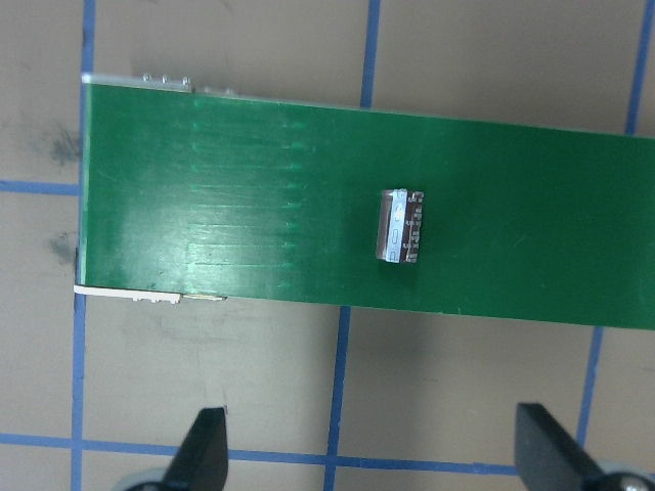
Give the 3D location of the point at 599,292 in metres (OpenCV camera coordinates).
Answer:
(0.212, 0.038, 0.375)

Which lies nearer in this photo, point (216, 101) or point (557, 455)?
point (557, 455)

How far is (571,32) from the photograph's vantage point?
1.382 ft

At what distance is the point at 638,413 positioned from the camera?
1.518 ft

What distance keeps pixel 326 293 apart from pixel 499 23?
0.931 feet

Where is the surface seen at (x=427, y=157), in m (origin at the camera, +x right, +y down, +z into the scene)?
(0.073, -0.067, 0.362)

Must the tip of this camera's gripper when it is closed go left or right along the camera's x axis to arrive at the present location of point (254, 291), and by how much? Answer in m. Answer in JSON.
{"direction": "left", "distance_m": 0.072}

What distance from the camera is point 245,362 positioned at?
444 millimetres

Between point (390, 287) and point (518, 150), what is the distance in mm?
144

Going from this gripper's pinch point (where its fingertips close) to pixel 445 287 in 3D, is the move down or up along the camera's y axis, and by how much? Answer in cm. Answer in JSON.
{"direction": "up", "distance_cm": 2.4}

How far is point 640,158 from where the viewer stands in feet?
1.20

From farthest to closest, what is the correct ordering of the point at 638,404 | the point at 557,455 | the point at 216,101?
the point at 638,404 > the point at 216,101 > the point at 557,455

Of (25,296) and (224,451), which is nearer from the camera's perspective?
(224,451)

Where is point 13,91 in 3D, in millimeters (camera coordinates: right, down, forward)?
(-278, -134, 412)

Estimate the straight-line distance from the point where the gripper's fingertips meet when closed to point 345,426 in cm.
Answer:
31.5

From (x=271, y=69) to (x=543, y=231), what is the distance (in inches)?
10.48

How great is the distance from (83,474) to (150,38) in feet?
1.34

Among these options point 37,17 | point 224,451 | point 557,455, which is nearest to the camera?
point 557,455

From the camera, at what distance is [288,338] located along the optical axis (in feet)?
1.45

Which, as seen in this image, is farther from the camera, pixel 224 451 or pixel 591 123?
pixel 591 123

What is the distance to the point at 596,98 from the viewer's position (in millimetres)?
429

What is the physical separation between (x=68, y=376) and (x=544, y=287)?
42.9 cm

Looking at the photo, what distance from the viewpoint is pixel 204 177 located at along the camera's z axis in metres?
0.36

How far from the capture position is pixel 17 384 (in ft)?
1.44

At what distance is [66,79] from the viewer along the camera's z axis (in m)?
0.41

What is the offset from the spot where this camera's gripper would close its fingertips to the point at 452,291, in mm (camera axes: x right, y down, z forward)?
(83, -22, 212)

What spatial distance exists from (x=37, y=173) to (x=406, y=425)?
411 mm
